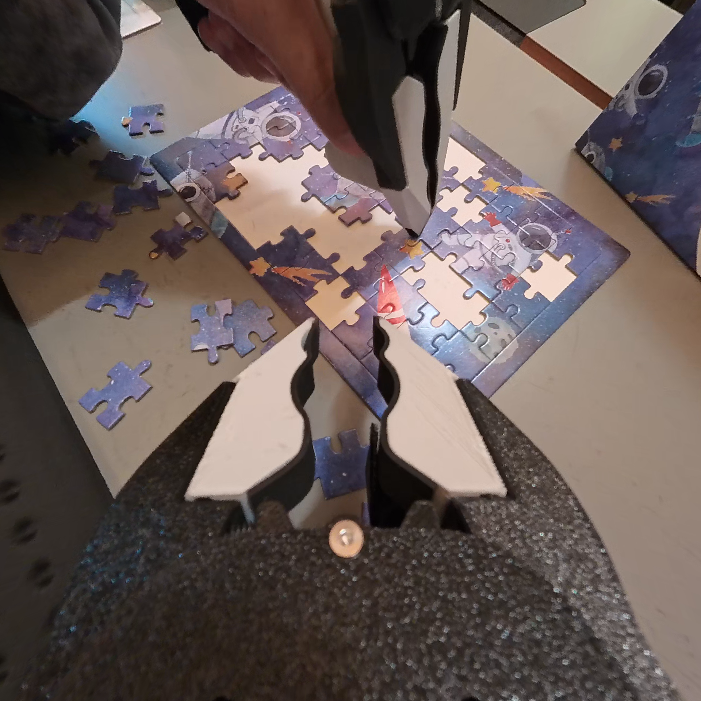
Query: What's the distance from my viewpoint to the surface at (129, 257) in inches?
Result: The camera is 8.0 in from the surface at (129, 257).
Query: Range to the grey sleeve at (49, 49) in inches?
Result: 6.3 in, roughly.
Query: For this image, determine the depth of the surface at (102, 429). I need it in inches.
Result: Estimated at 6.6 in.
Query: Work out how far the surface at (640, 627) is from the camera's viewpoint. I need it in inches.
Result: Maybe 5.7 in.
